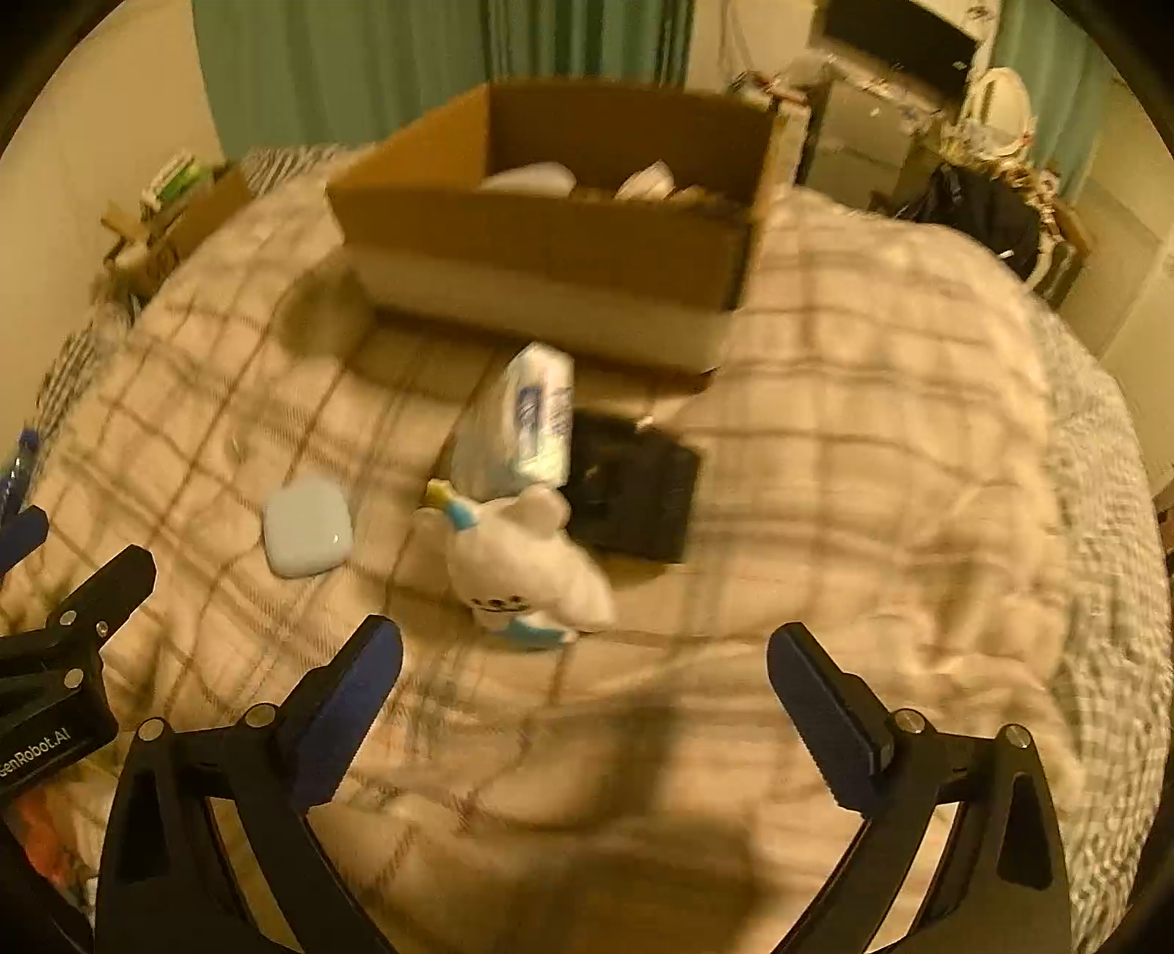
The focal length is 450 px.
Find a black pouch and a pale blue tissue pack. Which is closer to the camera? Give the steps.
Black pouch: pixel (634, 487), depth ≈ 16.5 cm
Pale blue tissue pack: pixel (531, 425), depth ≈ 14.5 cm
Compare the depths: 14.5 < 16.5
Closer: pale blue tissue pack
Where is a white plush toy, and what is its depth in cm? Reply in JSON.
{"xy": [525, 565], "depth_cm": 13.7}
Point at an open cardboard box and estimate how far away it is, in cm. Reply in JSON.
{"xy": [557, 243], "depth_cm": 16.8}
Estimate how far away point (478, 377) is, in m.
0.24
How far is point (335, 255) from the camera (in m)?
0.28
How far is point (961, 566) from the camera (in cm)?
16.8
